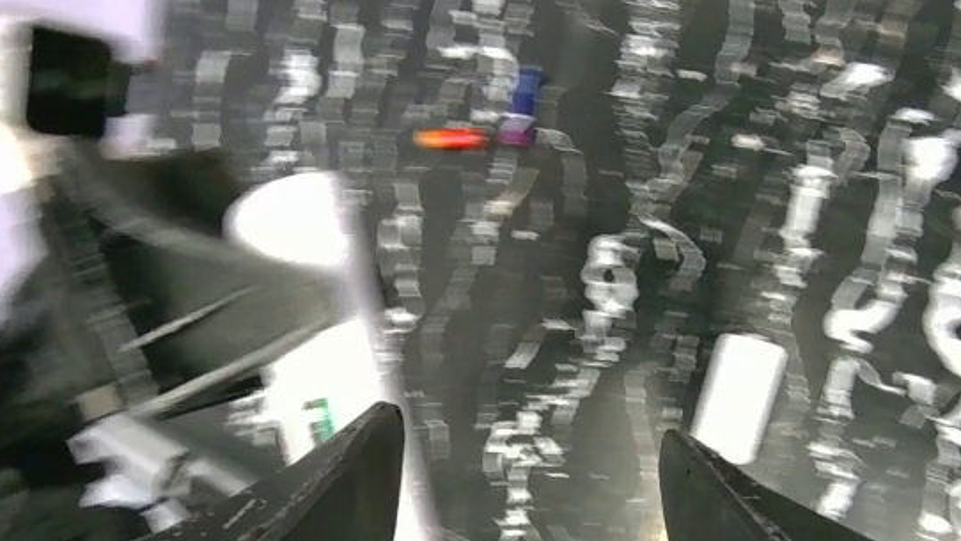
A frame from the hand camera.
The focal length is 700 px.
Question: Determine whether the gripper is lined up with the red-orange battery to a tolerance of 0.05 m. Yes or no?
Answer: no

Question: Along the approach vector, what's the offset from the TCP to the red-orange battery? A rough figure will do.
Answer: 0.31 m

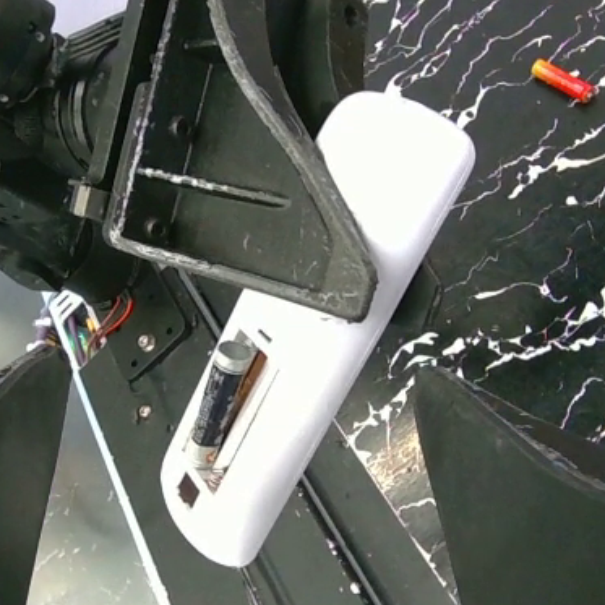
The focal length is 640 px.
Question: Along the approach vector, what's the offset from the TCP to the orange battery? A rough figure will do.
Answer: 0.29 m

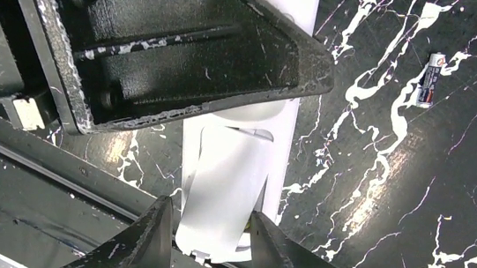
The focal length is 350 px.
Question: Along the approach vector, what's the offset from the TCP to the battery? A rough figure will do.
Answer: 0.16 m

